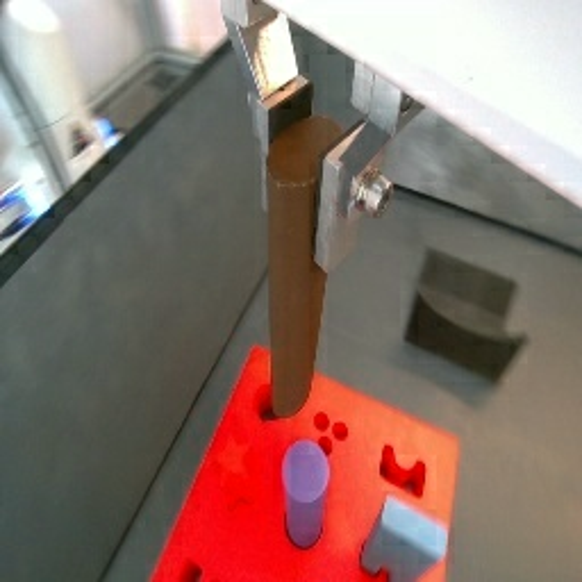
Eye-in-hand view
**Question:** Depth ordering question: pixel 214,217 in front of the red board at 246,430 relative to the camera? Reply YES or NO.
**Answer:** NO

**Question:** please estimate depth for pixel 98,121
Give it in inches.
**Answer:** around 24.8 inches

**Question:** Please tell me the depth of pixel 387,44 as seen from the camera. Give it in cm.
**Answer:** around 7.3 centimetres

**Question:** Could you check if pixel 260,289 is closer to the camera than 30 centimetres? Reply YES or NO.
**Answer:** NO

